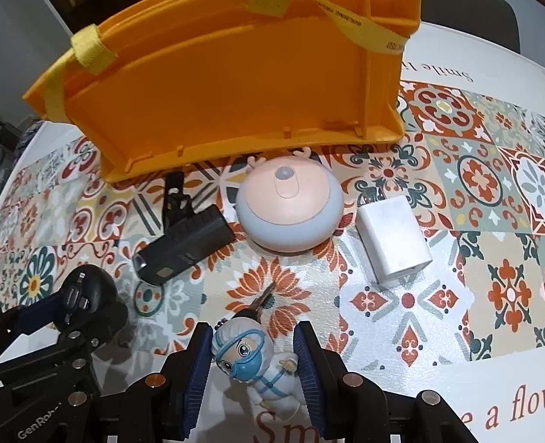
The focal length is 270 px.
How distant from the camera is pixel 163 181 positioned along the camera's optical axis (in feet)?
0.78

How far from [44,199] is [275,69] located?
1.177 feet

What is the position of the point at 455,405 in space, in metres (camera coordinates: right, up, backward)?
(0.120, -0.108, -0.109)

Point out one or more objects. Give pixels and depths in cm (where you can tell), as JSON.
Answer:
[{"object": "round pink-and-grey night light", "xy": [289, 206], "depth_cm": 15.9}, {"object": "patterned tablecloth", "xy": [509, 233]}, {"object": "small masked-doctor figurine keychain", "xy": [255, 365], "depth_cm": 9.7}, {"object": "white charger block", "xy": [394, 239], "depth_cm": 14.8}]

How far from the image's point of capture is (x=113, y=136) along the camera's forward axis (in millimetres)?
203

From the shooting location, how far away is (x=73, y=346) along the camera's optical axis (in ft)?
0.30

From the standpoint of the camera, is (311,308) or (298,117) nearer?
(311,308)

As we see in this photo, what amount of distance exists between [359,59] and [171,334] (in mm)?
223

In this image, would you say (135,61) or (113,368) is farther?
(113,368)

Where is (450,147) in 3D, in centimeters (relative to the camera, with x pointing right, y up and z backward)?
(16.6, 7.6, -20.4)

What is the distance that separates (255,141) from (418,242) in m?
0.15

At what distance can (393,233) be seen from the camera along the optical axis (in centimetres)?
15.0

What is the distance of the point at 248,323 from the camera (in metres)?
0.11

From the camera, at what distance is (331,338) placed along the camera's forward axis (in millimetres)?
147

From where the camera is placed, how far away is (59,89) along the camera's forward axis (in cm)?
12.9

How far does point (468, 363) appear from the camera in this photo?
120 millimetres

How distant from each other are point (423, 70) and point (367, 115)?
208 mm
